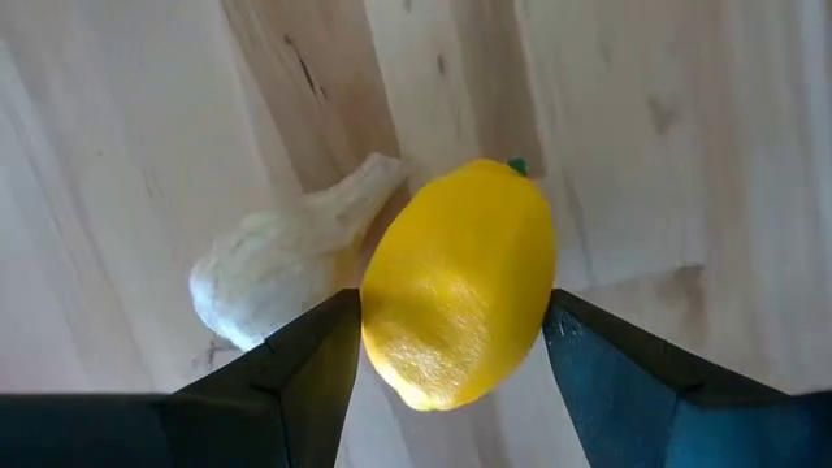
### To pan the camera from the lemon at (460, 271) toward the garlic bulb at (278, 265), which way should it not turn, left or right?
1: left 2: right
2

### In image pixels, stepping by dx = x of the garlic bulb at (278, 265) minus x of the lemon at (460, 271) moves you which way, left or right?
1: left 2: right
1

